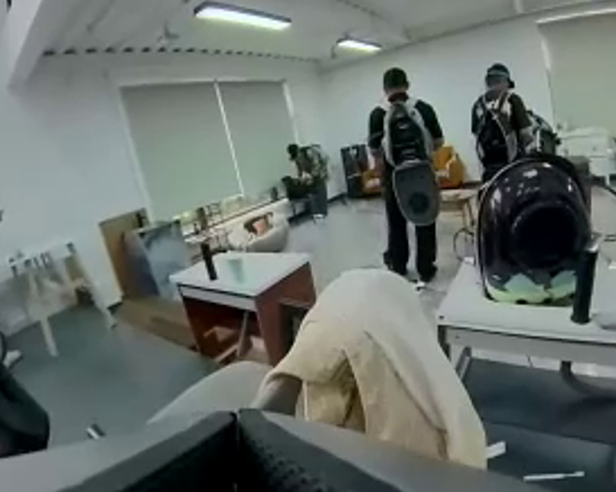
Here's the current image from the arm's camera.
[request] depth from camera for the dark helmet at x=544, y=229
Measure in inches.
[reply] 30.2
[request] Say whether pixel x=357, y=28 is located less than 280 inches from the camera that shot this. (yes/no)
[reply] Yes.
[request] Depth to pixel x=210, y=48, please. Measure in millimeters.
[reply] 4154
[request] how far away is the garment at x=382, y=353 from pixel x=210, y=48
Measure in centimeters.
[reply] 497.4
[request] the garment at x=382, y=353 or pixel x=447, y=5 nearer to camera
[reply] garment at x=382, y=353
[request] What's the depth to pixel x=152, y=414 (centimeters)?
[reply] 136.3
